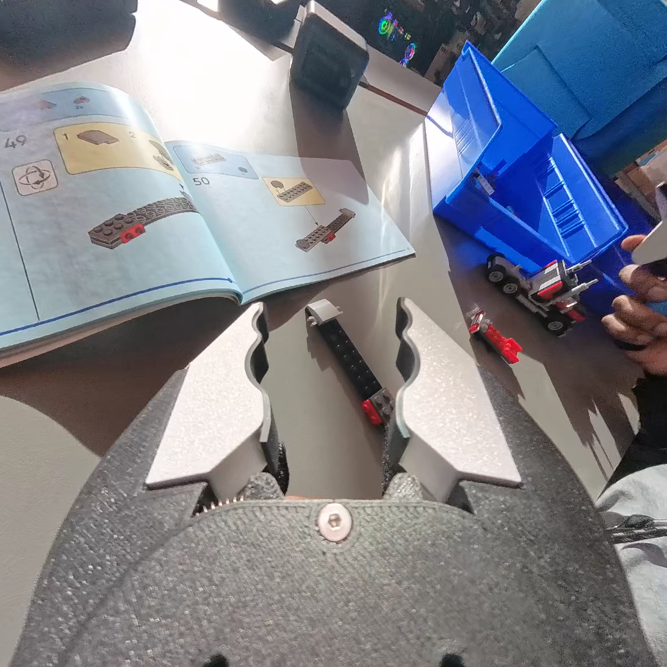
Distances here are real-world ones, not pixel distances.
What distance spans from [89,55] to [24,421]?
252 mm

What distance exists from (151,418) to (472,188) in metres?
0.353

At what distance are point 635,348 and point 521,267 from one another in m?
0.152

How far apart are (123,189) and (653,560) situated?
402mm

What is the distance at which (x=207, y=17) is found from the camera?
0.961ft

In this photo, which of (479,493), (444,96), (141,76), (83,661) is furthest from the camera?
(444,96)

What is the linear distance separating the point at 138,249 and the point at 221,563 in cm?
13.2

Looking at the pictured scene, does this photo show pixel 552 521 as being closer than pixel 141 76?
Yes

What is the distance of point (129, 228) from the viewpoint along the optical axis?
129 mm

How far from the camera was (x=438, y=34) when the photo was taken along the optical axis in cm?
268.1

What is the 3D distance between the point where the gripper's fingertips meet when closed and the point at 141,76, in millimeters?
237

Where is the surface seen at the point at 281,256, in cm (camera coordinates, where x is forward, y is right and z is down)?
(19.5, -3.6, -5.4)

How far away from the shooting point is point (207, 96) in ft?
0.781

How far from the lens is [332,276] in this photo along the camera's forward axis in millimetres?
214

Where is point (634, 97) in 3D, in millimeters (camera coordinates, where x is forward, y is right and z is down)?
(462, 496, -390)

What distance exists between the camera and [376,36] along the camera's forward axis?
8.707ft

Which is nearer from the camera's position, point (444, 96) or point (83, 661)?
point (83, 661)

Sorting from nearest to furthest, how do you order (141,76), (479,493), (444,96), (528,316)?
(479,493), (141,76), (528,316), (444,96)

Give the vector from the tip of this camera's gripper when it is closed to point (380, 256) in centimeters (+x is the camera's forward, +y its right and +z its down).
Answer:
(10.3, 4.2, -5.4)

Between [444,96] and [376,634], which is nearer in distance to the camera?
[376,634]

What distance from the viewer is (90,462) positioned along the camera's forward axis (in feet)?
0.357

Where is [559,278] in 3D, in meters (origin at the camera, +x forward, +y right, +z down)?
(0.307, 0.248, -0.060)

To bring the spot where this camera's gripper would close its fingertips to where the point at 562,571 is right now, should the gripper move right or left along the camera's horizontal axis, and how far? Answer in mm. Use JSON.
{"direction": "right", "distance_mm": 39}

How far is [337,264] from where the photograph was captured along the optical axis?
22.3cm

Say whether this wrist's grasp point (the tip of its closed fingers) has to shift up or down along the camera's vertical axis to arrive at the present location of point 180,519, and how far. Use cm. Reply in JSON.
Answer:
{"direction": "down", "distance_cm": 5.2}

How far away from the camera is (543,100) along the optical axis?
546mm

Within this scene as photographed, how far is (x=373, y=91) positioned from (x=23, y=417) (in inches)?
21.75
